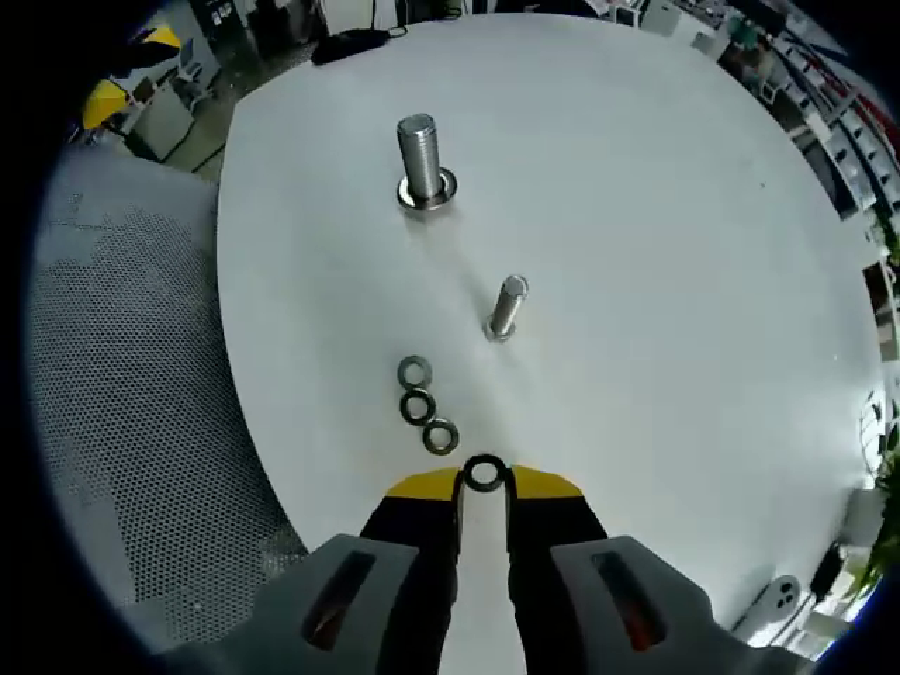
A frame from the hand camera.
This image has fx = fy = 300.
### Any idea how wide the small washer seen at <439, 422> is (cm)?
~1.8 centimetres

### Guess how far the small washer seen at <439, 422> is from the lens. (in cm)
~15.0 centimetres

